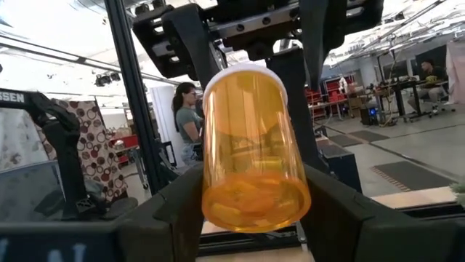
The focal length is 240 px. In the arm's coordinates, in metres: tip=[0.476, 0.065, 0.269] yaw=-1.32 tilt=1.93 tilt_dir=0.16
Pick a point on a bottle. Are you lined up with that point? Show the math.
Bottle: pixel (256, 196)
Where the gripper would land if lowered straight down: (255, 169)
Offset right in the picture ≈ -0.004 m
Offset up in the picture ≈ -0.023 m
Picture right, in the arm's axes = (cos(yaw), sin(yaw)) = (cos(-1.32), sin(-1.32)) = (0.248, -0.969)
Picture up, in the arm's axes = (-sin(yaw), cos(yaw)) = (0.969, 0.248)
Move = offset right * picture right + offset up * picture up = -0.004 * (0.248, -0.969) + (-0.023) * (0.969, 0.248) = (-0.023, -0.002) m
Goal = tip + move = (0.476, 0.065) + (-0.023, -0.002) = (0.453, 0.063) m
Length of the move = sqrt((-0.023)^2 + (-0.002)^2) = 0.023 m
Lined up (within 0.02 m)? 0.023 >= 0.02, so no
